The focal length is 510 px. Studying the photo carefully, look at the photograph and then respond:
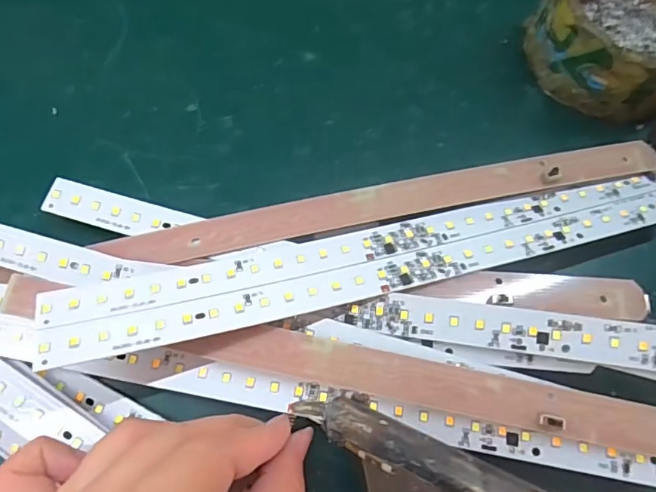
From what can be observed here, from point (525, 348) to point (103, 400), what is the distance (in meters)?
0.173

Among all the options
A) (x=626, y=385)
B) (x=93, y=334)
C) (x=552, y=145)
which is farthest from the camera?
(x=552, y=145)

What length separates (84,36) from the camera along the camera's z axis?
27.5cm

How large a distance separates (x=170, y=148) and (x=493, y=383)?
0.187m

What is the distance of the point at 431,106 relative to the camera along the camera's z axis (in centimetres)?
27.3

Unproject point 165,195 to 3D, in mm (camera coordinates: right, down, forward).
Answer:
(-79, -25, 247)

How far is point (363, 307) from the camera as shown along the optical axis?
20.9cm

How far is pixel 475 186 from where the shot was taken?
9.41 inches

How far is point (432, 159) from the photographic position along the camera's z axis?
26.2cm

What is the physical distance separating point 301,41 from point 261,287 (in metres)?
0.149

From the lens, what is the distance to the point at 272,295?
8.01 inches

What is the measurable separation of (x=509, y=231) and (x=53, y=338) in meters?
0.192

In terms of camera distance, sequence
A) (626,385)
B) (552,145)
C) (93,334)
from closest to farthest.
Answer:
(93,334)
(626,385)
(552,145)

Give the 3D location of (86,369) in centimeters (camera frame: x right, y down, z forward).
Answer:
(-10.3, 5.3, 21.4)

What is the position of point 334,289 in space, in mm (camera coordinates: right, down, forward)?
(3, 18, 207)

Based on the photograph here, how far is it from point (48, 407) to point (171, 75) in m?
0.172

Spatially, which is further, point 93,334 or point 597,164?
point 597,164

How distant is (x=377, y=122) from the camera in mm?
266

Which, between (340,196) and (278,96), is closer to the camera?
(340,196)

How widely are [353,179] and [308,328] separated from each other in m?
0.085

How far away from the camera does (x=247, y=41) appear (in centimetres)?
27.9

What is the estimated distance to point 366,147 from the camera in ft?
0.858

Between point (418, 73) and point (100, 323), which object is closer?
point (100, 323)
